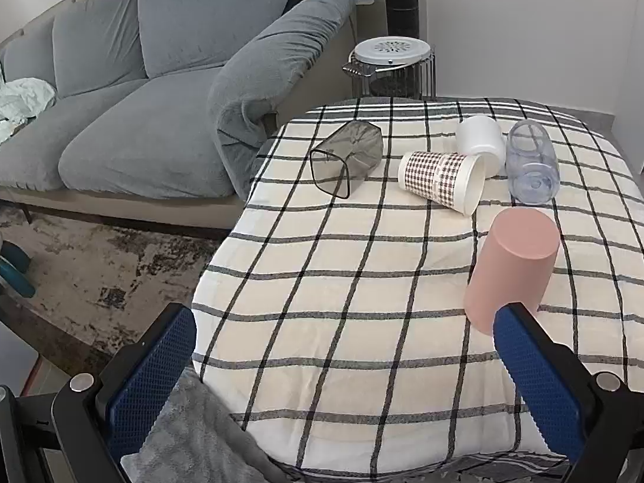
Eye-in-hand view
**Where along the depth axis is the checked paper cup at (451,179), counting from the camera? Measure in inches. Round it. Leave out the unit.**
15

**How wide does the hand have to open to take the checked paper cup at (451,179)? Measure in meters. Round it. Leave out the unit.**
0.06

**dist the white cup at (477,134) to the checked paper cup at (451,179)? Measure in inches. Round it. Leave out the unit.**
4

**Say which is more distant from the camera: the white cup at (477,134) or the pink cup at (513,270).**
white cup

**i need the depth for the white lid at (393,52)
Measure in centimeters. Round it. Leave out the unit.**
75

